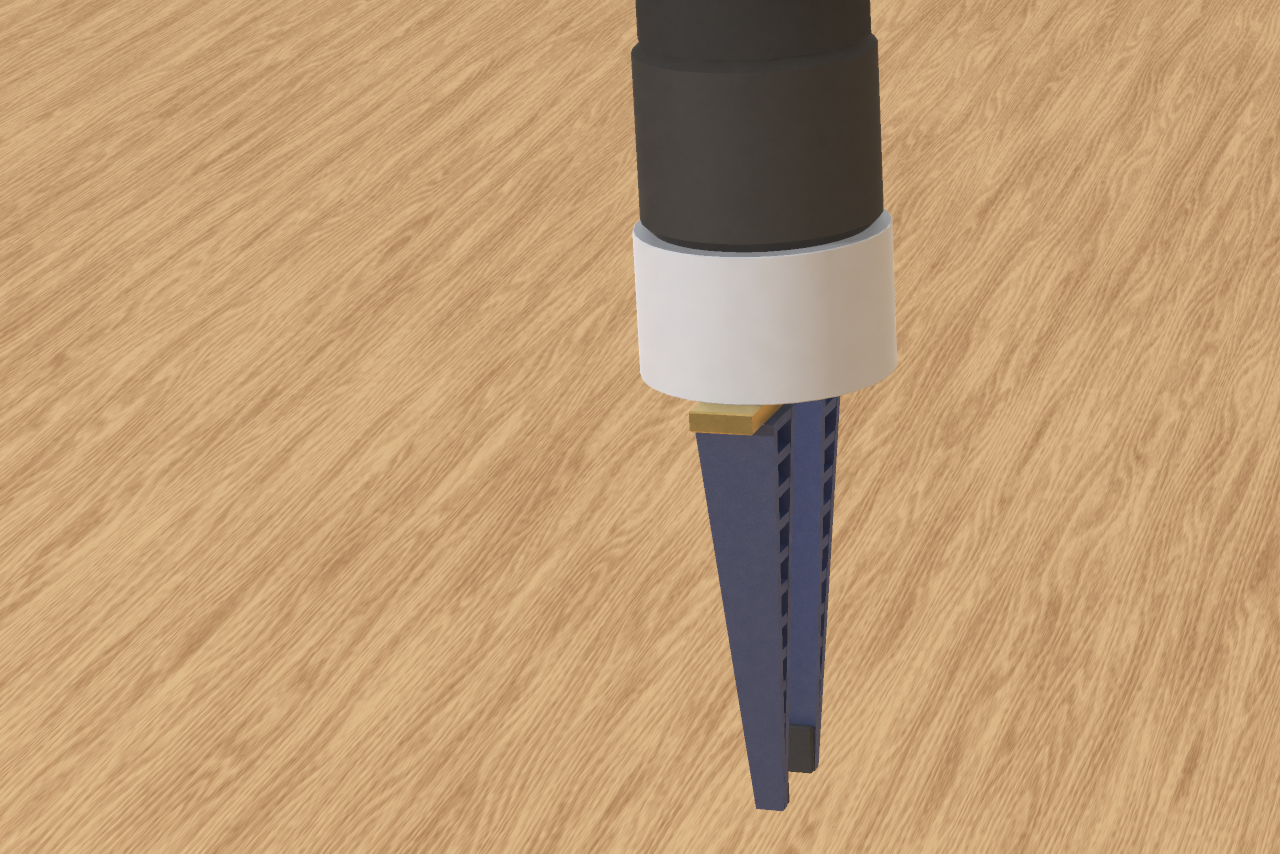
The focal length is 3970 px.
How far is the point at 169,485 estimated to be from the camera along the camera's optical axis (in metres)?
2.143

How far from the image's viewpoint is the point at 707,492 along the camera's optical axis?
1.086m

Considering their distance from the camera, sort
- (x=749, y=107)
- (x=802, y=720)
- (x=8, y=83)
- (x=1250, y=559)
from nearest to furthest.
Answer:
(x=749, y=107)
(x=802, y=720)
(x=1250, y=559)
(x=8, y=83)

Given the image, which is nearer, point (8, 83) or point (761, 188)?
point (761, 188)

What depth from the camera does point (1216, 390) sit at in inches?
90.74

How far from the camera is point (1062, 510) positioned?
2115 millimetres

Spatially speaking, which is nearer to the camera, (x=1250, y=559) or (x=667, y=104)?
(x=667, y=104)

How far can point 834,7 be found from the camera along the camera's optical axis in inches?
41.27

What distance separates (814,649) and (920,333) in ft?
4.187

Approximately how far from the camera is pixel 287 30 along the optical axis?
3.124 meters

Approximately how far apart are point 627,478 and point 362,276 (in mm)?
406

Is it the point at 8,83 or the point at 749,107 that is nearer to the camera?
the point at 749,107

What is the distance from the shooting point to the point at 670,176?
41.81 inches

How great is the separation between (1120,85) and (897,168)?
297 millimetres

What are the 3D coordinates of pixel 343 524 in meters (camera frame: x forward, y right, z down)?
(2.088, -0.156, 0.051)

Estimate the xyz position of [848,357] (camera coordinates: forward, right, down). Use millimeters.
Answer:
(1071, 56, -19)

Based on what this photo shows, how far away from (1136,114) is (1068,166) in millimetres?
157

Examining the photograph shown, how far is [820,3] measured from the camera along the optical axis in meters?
1.044

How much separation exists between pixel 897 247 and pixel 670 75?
1.530m

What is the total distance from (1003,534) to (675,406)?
10.43 inches

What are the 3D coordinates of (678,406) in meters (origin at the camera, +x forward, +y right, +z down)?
(2.272, 0.022, -0.012)

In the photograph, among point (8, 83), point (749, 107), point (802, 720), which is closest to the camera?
point (749, 107)

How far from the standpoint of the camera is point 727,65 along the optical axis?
1.045 meters
